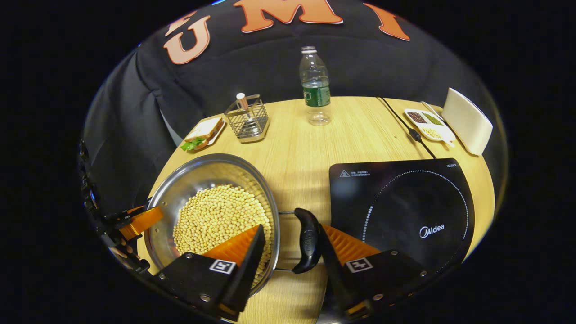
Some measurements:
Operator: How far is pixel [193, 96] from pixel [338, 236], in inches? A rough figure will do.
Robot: 26
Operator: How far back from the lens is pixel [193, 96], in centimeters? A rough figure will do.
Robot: 43
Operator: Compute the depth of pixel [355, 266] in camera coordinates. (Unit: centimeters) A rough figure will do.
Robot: 6
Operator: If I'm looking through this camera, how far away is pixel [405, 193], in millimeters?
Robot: 166
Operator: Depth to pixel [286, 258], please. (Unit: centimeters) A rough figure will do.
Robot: 15
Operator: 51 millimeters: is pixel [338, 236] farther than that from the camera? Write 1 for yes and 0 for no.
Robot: 1
